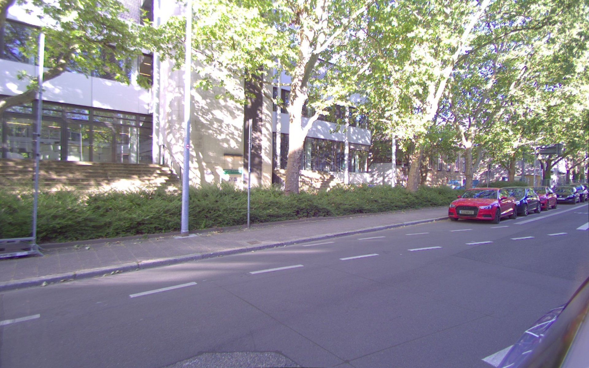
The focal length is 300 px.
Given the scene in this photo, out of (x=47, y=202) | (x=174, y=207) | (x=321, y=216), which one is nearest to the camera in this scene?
(x=47, y=202)

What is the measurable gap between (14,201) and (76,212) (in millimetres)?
1208

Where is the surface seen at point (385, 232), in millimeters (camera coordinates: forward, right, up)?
(9633, 3010, -1585)

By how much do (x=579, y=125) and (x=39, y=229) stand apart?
129 feet

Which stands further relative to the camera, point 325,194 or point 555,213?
point 555,213

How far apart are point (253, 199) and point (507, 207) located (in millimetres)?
10671

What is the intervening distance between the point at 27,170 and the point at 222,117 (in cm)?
910

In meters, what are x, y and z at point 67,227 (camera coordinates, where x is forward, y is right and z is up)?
(6.60, -4.85, -0.99)

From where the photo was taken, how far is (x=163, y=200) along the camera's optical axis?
9.02 meters

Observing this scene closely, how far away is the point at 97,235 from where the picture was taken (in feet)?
23.1

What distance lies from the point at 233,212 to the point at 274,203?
1.79m

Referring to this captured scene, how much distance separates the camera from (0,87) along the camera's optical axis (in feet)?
49.8

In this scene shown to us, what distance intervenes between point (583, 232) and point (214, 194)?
11.3m

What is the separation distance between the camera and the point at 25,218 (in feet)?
20.4

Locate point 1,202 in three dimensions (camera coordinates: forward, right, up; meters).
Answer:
(6.86, -6.52, -0.47)

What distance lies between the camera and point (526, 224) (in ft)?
36.4

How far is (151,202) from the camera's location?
859cm

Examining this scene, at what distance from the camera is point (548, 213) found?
15.5 metres

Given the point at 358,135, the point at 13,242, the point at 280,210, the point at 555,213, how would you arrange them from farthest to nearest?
the point at 358,135, the point at 555,213, the point at 280,210, the point at 13,242

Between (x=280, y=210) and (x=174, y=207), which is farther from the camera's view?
(x=280, y=210)

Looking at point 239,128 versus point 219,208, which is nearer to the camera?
point 219,208

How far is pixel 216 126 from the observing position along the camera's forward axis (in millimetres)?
17393

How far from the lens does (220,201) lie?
9621 mm
